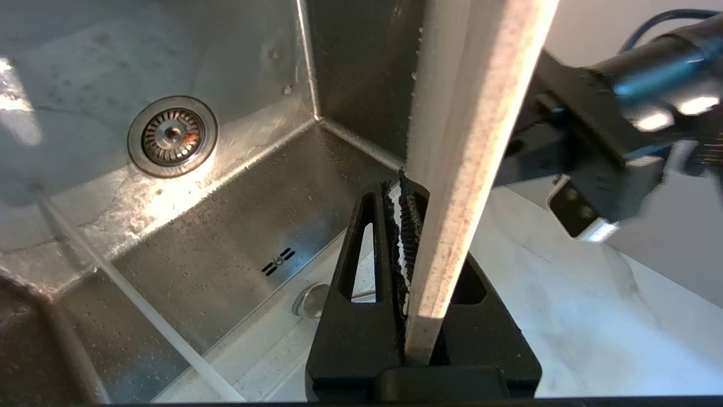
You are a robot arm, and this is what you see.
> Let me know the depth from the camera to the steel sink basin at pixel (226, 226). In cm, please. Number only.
52.4
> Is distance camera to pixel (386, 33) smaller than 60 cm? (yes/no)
yes
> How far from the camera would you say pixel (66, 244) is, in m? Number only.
0.437
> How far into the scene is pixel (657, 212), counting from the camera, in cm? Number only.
53.4
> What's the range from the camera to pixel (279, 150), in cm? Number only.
61.1
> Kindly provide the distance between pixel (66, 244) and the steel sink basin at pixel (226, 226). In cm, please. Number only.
18.5
